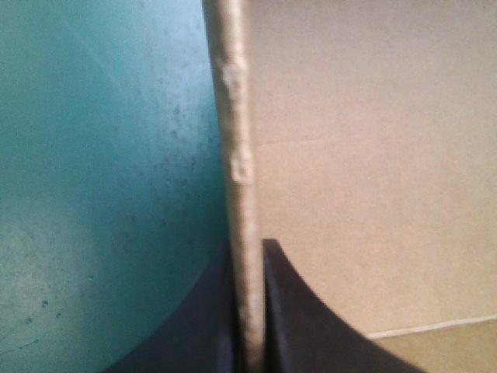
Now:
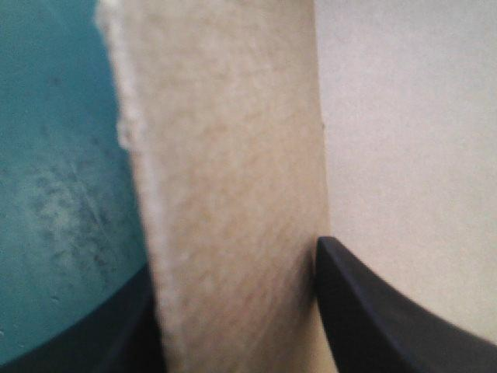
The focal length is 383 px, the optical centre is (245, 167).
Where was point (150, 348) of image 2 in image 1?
on the gripper
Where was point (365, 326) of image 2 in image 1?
on the gripper
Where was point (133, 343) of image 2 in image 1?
on the gripper
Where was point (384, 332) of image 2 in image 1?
on the gripper
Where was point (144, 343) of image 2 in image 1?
on the gripper
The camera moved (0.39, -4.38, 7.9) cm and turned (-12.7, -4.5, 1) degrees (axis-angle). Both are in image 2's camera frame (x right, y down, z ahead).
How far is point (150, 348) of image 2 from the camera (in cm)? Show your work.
Same point in image 1: it moves with the camera, so can't triangulate
Depth ≈ 8.2 cm
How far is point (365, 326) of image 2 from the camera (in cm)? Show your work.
Same point in image 1: it moves with the camera, so can't triangulate
Depth ≈ 7.8 cm
